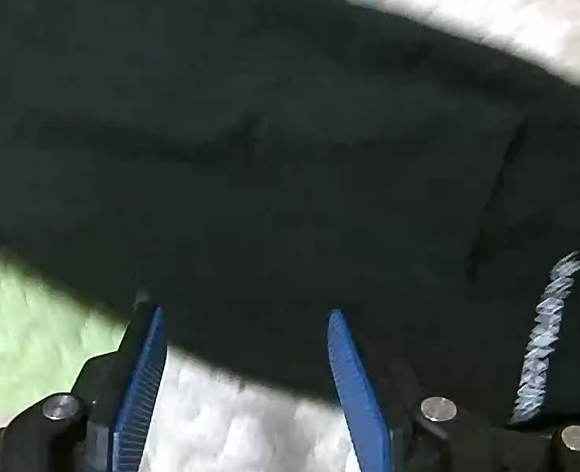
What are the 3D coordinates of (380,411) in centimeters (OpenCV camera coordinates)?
(1.6, 3.0, 7.8)

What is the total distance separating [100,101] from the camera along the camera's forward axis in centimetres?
20.6

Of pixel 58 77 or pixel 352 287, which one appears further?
pixel 58 77

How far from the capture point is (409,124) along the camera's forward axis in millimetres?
195

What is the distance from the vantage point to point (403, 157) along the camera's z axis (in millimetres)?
192

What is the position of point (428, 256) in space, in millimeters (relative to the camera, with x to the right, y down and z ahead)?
(53, 8, 179)

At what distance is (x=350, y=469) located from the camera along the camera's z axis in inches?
6.80

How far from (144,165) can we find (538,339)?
0.17 m

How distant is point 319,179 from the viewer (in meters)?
0.19

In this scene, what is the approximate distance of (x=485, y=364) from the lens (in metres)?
0.16

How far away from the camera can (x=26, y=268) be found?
193 mm

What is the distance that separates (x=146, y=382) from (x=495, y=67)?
189 millimetres

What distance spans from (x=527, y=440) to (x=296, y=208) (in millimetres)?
133

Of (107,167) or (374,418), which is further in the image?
(107,167)

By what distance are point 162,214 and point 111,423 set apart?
127 millimetres

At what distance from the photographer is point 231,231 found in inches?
7.39

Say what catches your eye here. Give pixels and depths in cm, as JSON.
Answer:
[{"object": "pants", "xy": [253, 136], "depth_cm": 19.9}]
